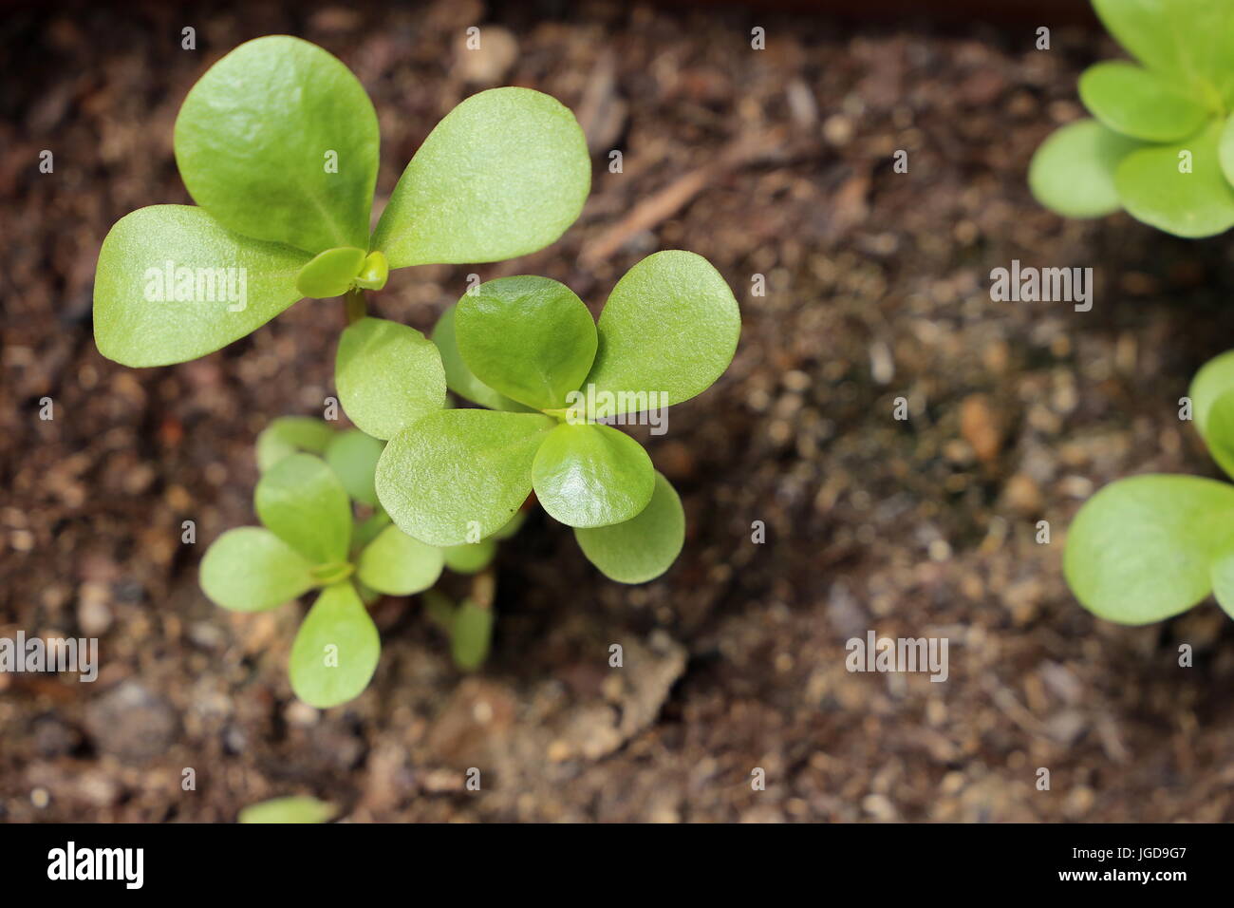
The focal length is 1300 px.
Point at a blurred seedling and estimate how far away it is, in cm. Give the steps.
Position in the image: (337, 559)
Endpoints: (258, 481), (473, 669)
Span in the image = sqrt((473 - 258)**2 + (669 - 481)**2) = 286 px
Actual span ~ 2.9 cm
Distance = focal length * actual span / span in the image = 1300 * 2.9 / 286 = 13.2 cm
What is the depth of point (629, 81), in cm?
18.5
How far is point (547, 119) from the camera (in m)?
0.11
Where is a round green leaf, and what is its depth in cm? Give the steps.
Position in the image: (488, 181)
Endpoints: (377, 249), (576, 125)
Span in the image = sqrt((576 - 377)**2 + (249 - 125)**2) = 234 px
Actual span ~ 2.0 cm
Distance = focal length * actual span / span in the image = 1300 * 2.0 / 234 = 11.1 cm
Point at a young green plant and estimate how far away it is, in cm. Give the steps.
Position in the image: (558, 410)
Endpoints: (387, 510), (736, 307)
Span in the image = sqrt((736 - 387)**2 + (510 - 307)**2) = 404 px
Actual span ~ 3.4 cm
Distance = focal length * actual span / span in the image = 1300 * 3.4 / 404 = 10.9 cm
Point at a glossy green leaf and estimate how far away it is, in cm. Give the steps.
Position in the image: (282, 146)
Endpoints: (217, 62), (358, 247)
Span in the image = sqrt((358 - 217)**2 + (247 - 62)**2) = 233 px
Actual span ~ 1.9 cm
Distance = focal length * actual span / span in the image = 1300 * 1.9 / 233 = 10.6 cm
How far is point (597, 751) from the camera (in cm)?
16.0
